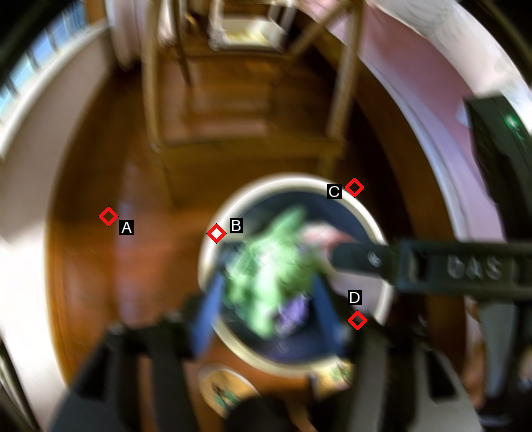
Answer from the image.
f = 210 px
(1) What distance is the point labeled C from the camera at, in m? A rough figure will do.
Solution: roughly 0.55 m
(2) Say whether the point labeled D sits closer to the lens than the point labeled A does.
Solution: yes
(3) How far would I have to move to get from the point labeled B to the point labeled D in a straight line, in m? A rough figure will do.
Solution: roughly 0.14 m
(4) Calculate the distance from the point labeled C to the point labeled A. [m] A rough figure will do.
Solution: roughly 0.66 m
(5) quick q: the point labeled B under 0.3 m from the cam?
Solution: yes
